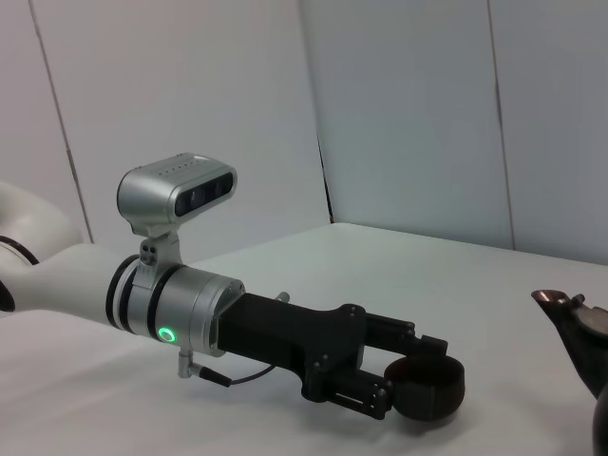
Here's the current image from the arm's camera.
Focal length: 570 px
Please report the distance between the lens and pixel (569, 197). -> 64.5 cm
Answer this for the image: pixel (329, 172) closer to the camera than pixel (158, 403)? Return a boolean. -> false
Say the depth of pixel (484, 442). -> 34.9 cm
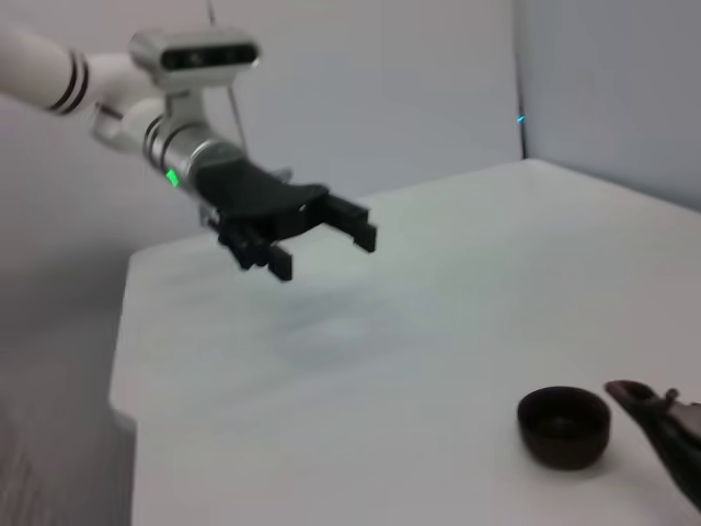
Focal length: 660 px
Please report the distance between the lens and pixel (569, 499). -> 35.5 cm
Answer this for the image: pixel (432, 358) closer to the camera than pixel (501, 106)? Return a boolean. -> true
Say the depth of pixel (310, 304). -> 63.3 cm
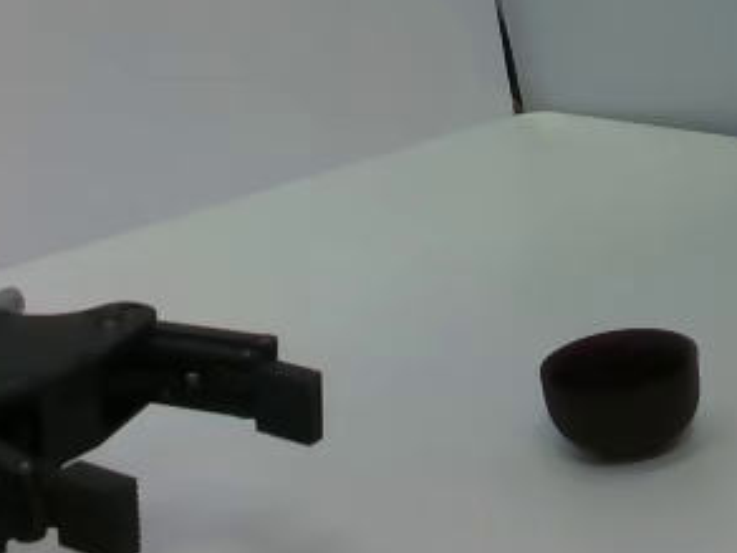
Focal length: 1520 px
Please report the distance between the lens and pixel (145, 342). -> 43.7 cm
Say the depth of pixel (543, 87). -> 100.8 cm
